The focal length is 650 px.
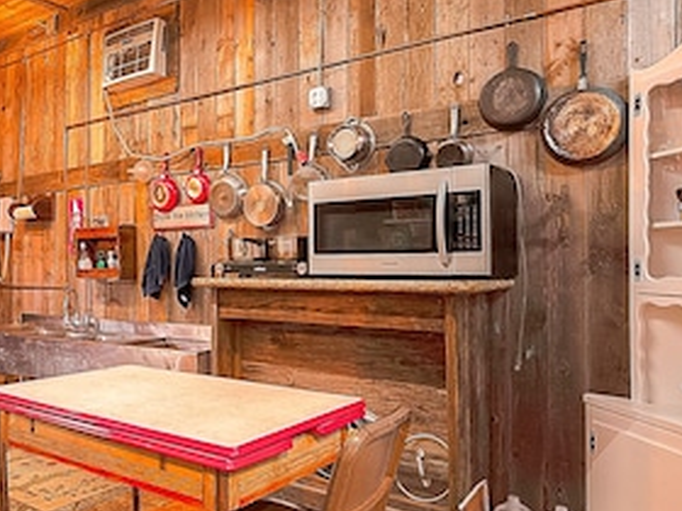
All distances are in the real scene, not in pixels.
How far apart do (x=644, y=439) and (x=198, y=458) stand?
6.08 ft

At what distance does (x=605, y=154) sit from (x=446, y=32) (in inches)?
37.5

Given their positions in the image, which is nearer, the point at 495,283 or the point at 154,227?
the point at 495,283

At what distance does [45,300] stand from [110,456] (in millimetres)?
3725

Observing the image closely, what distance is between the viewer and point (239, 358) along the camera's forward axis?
369 centimetres

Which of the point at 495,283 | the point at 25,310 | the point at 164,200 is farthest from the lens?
the point at 25,310

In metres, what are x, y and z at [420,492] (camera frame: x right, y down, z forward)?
(0.31, 1.03, 3.12)

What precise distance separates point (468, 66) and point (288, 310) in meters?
1.48

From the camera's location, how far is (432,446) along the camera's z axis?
315 centimetres

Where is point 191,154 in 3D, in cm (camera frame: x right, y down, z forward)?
(-102, -69, 427)

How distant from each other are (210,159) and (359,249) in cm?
146

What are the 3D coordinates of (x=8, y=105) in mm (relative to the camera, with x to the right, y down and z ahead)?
(-2995, -1351, 5348)

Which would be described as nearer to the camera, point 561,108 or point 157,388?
point 157,388

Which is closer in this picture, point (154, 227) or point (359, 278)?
point (359, 278)

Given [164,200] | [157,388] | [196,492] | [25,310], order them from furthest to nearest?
[25,310] → [164,200] → [157,388] → [196,492]

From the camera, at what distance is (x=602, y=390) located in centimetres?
313

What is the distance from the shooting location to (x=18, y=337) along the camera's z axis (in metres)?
4.29

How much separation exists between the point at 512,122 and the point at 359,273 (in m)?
0.98

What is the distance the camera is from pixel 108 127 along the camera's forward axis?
4.70m

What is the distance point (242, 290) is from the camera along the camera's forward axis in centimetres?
344

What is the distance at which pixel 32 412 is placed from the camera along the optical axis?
6.52 ft

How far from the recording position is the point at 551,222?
3.19m

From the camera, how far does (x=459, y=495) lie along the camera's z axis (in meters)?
2.94
